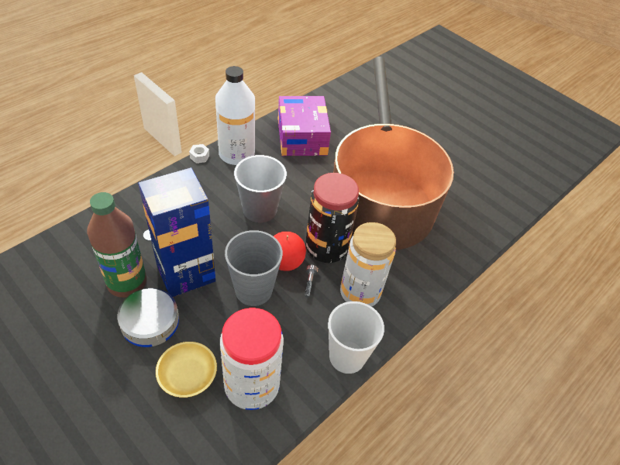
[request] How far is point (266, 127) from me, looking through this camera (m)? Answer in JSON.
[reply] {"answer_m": 1.141}
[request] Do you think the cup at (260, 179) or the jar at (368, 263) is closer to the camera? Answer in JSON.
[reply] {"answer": "jar"}
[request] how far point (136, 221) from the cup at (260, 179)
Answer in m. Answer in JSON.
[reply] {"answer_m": 0.226}
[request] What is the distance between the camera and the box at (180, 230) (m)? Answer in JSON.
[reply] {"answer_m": 0.763}
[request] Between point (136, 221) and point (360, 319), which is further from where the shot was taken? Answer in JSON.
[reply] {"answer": "point (136, 221)"}
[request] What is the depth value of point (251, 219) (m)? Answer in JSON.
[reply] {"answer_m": 0.978}
